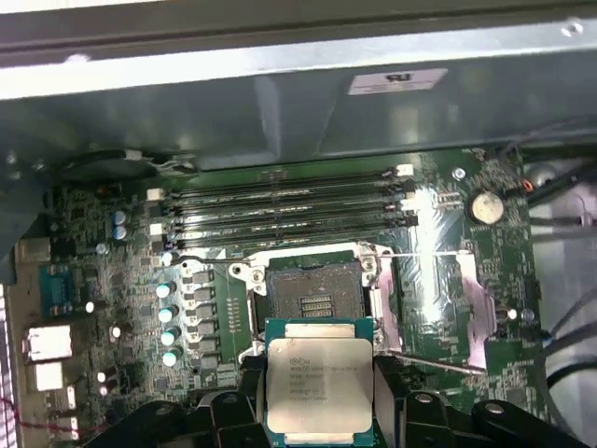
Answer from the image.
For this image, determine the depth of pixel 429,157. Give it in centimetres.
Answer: 23.7 centimetres
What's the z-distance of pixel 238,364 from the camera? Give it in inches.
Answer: 9.1 inches
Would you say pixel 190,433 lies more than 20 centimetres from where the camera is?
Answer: no
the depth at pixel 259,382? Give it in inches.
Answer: 5.1 inches
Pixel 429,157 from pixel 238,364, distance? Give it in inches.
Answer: 7.1 inches
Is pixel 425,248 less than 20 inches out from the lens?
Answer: yes
